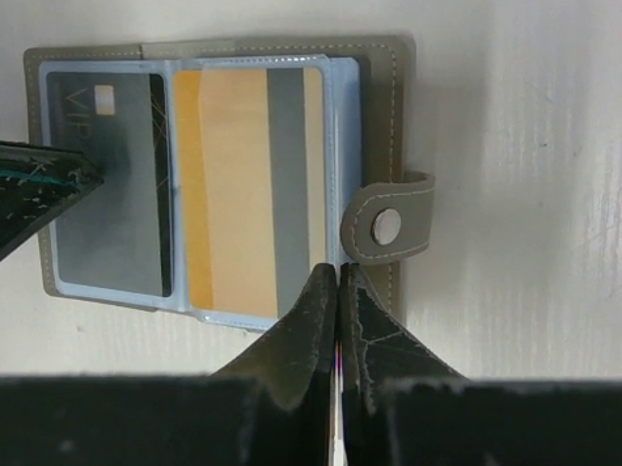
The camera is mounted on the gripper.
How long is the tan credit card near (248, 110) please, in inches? Lengthwise, the tan credit card near (248, 110) comes in at around 3.3 in.
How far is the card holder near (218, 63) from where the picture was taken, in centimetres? The card holder near (218, 63) appears at a camera distance of 18.6 cm.
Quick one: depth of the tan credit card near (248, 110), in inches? Seen from the camera, the tan credit card near (248, 110) lies at a depth of 7.2 in.
